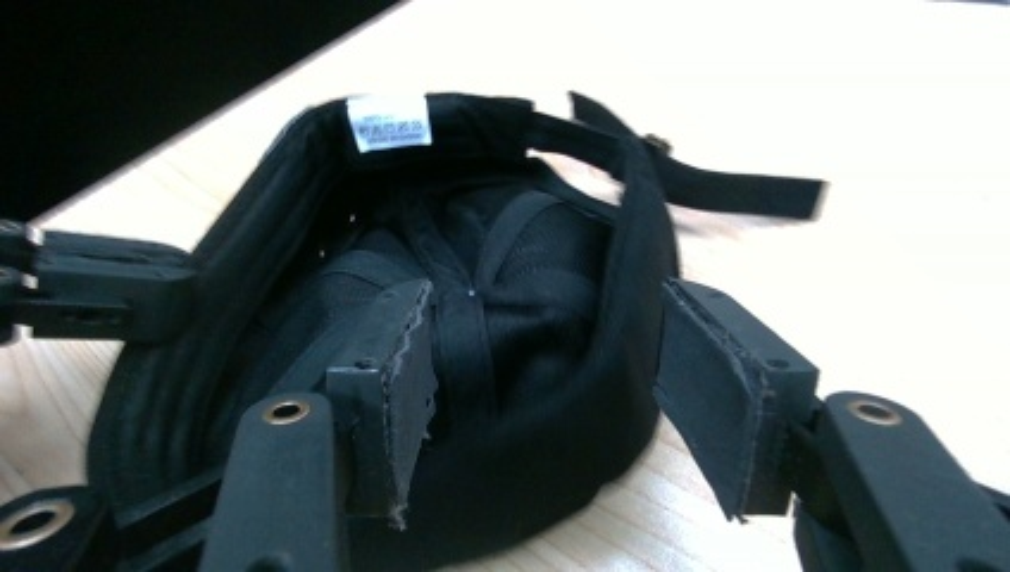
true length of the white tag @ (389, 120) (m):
0.03
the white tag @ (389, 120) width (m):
0.02
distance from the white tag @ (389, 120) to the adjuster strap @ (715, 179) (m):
0.13
